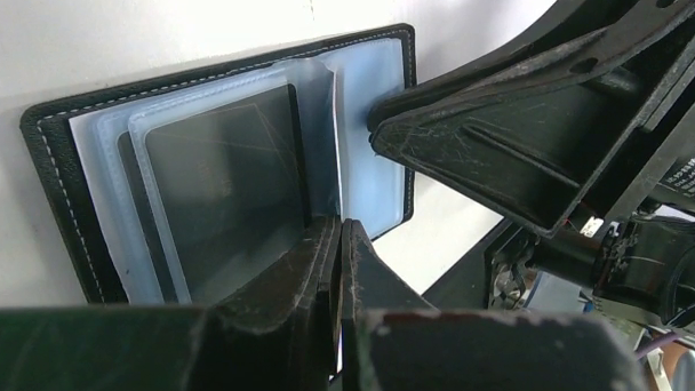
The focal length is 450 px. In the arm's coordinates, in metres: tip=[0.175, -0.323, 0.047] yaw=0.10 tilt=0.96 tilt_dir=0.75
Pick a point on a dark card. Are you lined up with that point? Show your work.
Dark card: pixel (228, 164)
Going straight down, the gripper lands at: (284, 198)
Gap right in the picture ~ -0.022 m
Gap up in the picture ~ 0.020 m
Picture right, in the arm's axes = (cos(yaw), sin(yaw)) = (cos(0.10), sin(0.10)) = (0.995, 0.100)
Picture up, in the arm's axes = (-sin(yaw), cos(yaw)) = (-0.100, 0.995)
Move = gap right * picture right + gap up * picture up = -0.022 * (0.995, 0.100) + 0.020 * (-0.100, 0.995) = (-0.024, 0.018) m
Target = tip + move = (0.175, -0.323) + (-0.024, 0.018) = (0.151, -0.305) m
Distance to move = sqrt((-0.024)**2 + 0.018**2) = 0.030 m
Lined up (within 0.02 m)? 0.030 >= 0.02, so no
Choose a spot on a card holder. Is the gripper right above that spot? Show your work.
Card holder: pixel (134, 186)
Going straight down, the gripper lands at: (284, 198)
Gap right in the picture ~ -0.053 m
Gap up in the picture ~ 0.022 m
Picture right, in the arm's axes = (cos(yaw), sin(yaw)) = (cos(0.10), sin(0.10)) = (0.995, 0.100)
Picture up, in the arm's axes = (-sin(yaw), cos(yaw)) = (-0.100, 0.995)
Move = gap right * picture right + gap up * picture up = -0.053 * (0.995, 0.100) + 0.022 * (-0.100, 0.995) = (-0.055, 0.017) m
Target = tip + move = (0.175, -0.323) + (-0.055, 0.017) = (0.120, -0.306) m
Distance to move = sqrt((-0.055)**2 + 0.017**2) = 0.058 m
Lined up (within 0.02 m)? 0.058 >= 0.02, so no
